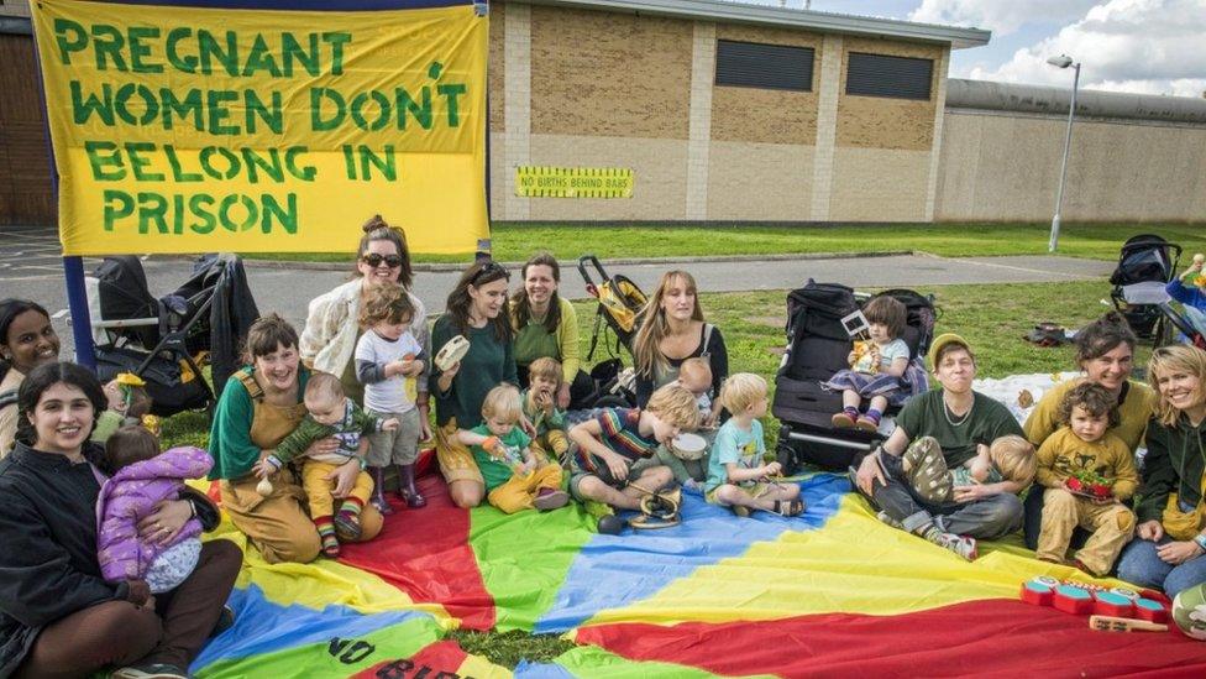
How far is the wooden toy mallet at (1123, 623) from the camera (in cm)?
347.5
